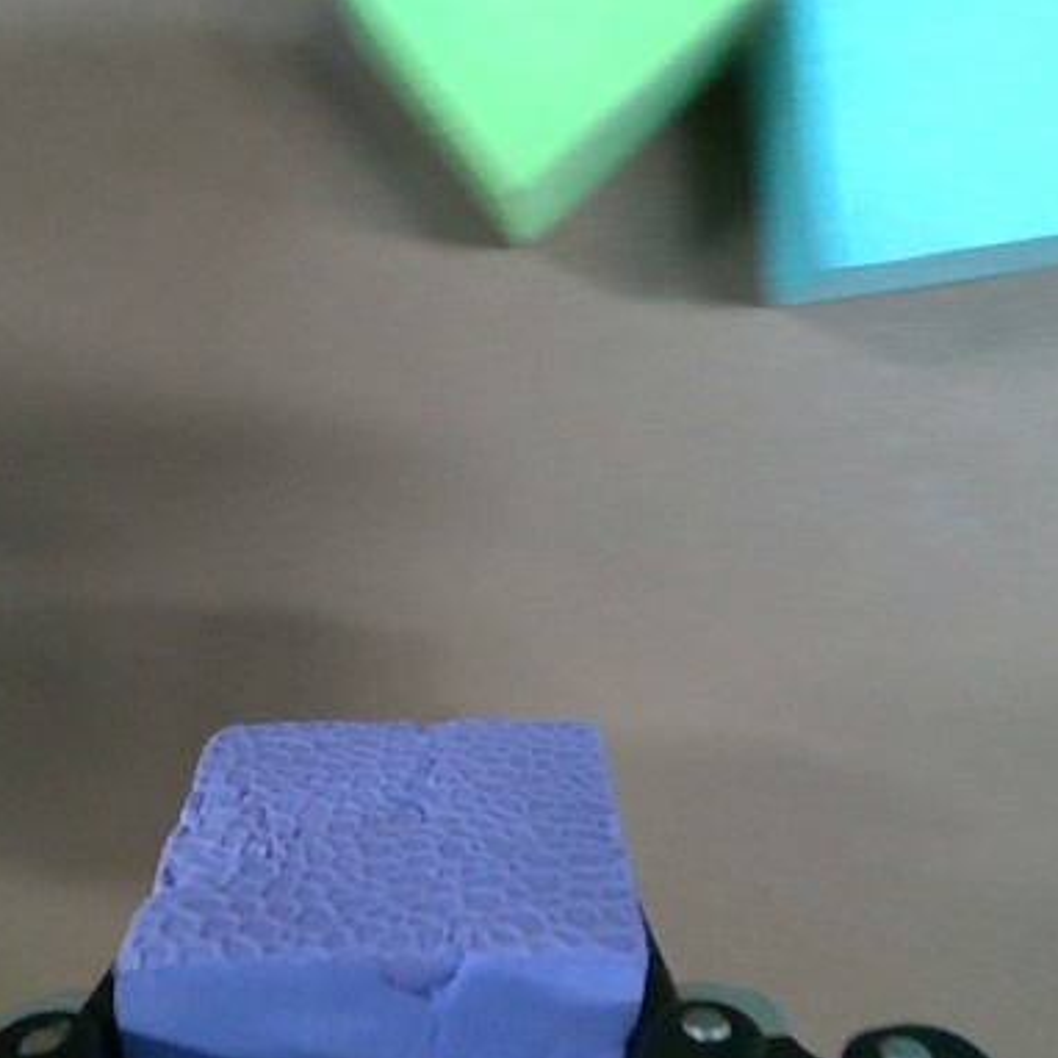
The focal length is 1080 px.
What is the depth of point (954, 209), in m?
0.179
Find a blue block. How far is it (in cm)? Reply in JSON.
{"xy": [979, 95], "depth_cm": 17.6}
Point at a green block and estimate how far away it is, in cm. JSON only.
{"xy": [541, 6], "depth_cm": 17.8}
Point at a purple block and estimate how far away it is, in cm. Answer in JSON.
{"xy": [383, 962], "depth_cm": 10.6}
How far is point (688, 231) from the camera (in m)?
0.238
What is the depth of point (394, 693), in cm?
25.8
